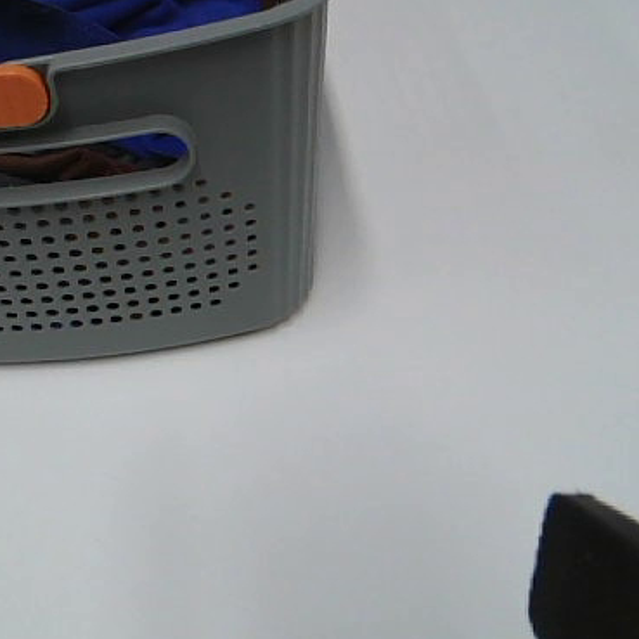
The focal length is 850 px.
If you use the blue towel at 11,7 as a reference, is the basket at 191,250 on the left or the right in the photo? Right
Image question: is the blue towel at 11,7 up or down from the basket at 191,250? Up
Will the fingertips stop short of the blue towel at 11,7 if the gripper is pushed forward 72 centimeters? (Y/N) N
